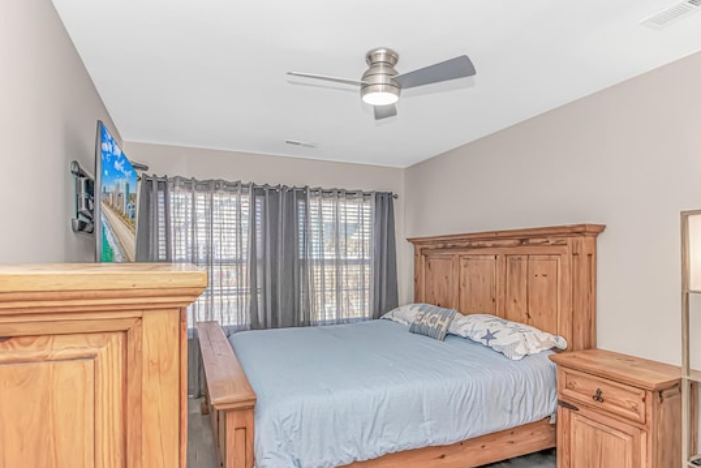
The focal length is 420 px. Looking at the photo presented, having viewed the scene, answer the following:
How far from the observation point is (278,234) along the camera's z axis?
454cm

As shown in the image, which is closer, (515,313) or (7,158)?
(7,158)

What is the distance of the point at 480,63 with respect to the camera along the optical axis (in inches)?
95.6

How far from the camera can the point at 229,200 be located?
14.5 feet

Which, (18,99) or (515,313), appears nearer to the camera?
(18,99)

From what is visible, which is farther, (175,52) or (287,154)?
(287,154)

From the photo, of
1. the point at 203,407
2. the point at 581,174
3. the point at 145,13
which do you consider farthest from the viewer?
the point at 203,407

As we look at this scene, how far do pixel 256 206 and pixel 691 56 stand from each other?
366 centimetres

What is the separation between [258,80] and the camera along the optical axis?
2686mm

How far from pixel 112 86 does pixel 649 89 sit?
3.33m

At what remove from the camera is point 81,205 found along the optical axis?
231 cm

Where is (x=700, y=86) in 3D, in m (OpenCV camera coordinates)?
(1.91, -0.80, 2.32)

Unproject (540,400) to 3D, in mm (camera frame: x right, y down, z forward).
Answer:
(1216, 1071, 2656)

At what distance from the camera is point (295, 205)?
4626mm

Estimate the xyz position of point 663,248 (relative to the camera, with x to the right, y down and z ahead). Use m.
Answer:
(1.84, 0.09, 2.45)

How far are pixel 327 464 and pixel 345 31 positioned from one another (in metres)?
2.14

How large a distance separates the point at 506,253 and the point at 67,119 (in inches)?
122

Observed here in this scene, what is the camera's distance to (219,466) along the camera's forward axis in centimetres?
252

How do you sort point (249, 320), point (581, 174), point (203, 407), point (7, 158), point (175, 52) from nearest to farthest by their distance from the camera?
point (7, 158) < point (175, 52) < point (581, 174) < point (203, 407) < point (249, 320)

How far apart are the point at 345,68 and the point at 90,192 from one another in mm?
1643

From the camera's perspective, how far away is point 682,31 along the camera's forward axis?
2114 mm

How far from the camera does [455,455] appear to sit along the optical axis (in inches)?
96.8

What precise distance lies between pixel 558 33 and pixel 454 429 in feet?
7.12
